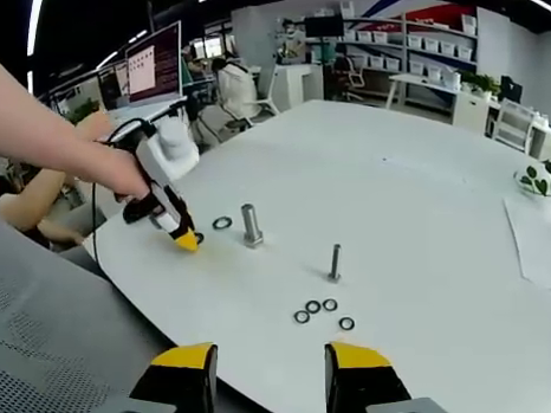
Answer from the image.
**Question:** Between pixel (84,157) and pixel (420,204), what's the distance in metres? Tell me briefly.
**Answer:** The distance of pixel (84,157) from pixel (420,204) is about 0.548 m.

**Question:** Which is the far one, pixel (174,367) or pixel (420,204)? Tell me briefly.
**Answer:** Given pixel (174,367) and pixel (420,204), the farther one from the lens is pixel (420,204).

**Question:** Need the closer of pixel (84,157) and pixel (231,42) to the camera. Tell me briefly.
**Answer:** Of pixel (84,157) and pixel (231,42), nearest the camera position is pixel (84,157).

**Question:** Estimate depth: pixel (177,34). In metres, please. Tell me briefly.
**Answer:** Pixel (177,34) has a depth from the camera of 0.606 m.

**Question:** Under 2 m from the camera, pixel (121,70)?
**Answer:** No

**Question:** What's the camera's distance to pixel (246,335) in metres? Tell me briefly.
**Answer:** The distance from the camera to pixel (246,335) is 0.259 m.

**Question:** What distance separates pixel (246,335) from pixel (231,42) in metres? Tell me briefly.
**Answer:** The Euclidean distance from pixel (246,335) to pixel (231,42) measures 5.086 m.

